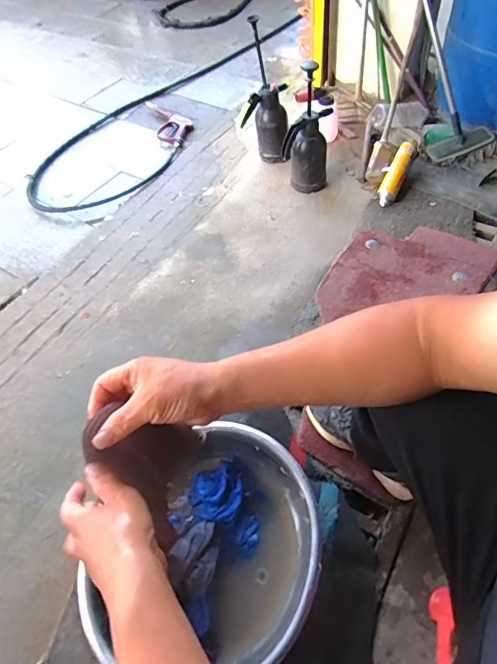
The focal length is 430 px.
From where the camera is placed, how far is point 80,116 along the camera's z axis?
206.4 centimetres

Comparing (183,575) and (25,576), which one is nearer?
(183,575)

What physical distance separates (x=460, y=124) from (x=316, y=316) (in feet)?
3.220

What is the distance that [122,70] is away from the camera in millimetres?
2306

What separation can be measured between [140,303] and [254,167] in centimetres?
72.5

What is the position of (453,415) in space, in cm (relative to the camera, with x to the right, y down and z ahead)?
(23.6, 9.3, 48.6)

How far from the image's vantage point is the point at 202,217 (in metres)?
1.499

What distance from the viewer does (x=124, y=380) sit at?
0.474 metres

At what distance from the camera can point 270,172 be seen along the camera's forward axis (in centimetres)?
156.5

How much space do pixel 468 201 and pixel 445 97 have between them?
448 millimetres

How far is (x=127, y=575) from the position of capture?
397 mm

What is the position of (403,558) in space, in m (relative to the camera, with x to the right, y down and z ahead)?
(0.302, 0.427, 0.866)

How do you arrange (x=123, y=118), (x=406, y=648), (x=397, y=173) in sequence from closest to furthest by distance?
(x=406, y=648), (x=397, y=173), (x=123, y=118)

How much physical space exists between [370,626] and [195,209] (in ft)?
4.143

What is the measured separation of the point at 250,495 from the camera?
0.925m

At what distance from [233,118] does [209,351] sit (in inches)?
48.74

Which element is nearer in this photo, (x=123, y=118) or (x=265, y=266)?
(x=265, y=266)

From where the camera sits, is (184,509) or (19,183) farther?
(19,183)

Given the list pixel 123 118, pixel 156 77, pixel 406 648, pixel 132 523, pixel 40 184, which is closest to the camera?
pixel 132 523

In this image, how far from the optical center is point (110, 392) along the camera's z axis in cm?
47.5

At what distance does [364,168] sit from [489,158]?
459 millimetres

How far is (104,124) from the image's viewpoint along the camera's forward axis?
6.577 feet

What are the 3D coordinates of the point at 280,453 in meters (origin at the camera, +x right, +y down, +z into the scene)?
(0.066, 0.230, 0.876)
